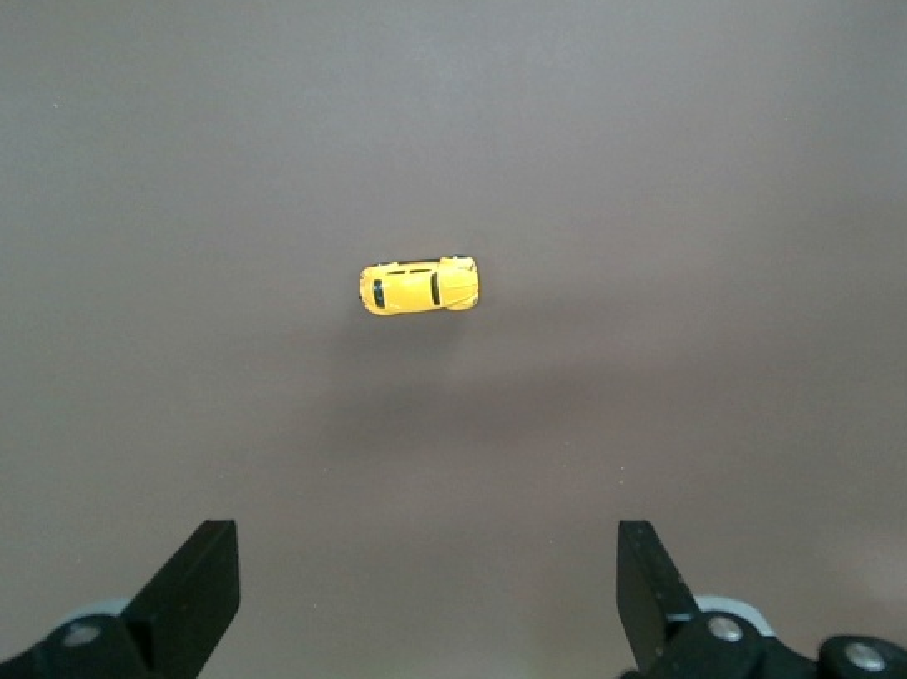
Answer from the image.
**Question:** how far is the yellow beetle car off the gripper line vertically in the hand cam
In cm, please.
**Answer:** up: 2.7 centimeters

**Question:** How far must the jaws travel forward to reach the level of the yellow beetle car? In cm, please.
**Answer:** 39.8 centimeters

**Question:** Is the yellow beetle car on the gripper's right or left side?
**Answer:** left

